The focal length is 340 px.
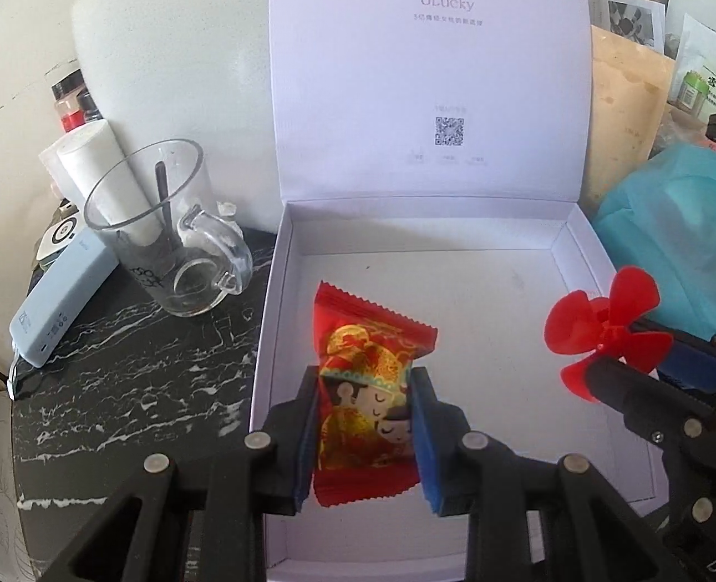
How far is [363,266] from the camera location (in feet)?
0.850

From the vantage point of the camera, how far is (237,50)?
0.563ft

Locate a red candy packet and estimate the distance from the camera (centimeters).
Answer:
[370, 371], 11.2 centimeters

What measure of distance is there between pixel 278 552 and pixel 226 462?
0.122m

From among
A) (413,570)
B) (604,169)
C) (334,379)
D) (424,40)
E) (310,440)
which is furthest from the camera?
(604,169)

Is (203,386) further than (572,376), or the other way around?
(203,386)

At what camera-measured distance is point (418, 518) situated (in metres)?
0.159

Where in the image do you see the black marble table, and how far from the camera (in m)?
[146, 371], 0.216 m

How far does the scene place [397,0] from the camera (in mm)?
153

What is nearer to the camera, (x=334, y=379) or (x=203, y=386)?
(x=334, y=379)

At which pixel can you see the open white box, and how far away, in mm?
(573, 271), 231 mm

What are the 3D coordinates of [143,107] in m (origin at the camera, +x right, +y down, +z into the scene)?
(-0.163, -0.137, 0.192)

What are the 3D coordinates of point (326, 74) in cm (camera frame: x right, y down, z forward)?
(-2.0, -13.3, 18.0)

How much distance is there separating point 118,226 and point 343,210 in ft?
0.479

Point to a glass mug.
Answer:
[168,238]

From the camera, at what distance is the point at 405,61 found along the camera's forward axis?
175mm

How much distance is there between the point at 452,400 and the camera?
19.9 centimetres

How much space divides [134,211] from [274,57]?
0.149m

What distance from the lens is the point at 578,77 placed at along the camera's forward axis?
0.170 m

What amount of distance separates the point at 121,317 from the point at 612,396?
331mm

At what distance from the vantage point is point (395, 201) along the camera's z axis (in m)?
0.226

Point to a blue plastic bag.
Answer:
(711, 238)

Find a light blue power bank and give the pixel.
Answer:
[60, 310]
